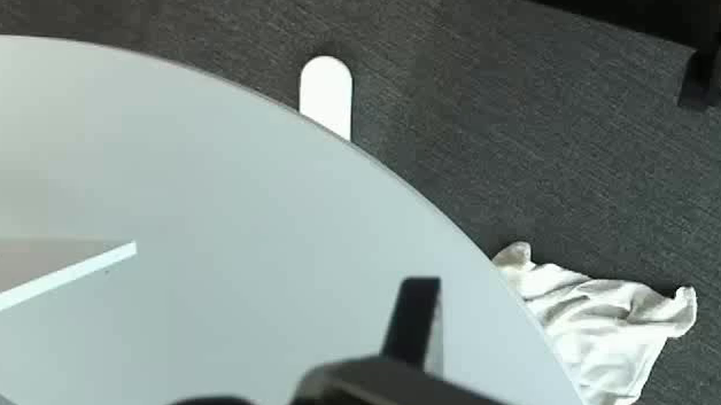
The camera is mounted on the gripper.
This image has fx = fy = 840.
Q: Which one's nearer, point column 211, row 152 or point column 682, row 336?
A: point column 211, row 152
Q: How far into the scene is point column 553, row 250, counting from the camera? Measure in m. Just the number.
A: 1.4
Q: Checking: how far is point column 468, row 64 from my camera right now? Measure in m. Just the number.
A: 1.3
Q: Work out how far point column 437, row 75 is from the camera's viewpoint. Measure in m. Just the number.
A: 1.4
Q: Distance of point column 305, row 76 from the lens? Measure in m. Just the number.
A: 1.4
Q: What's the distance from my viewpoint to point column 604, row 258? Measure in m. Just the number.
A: 1.3
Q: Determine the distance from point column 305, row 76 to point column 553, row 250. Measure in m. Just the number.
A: 0.5
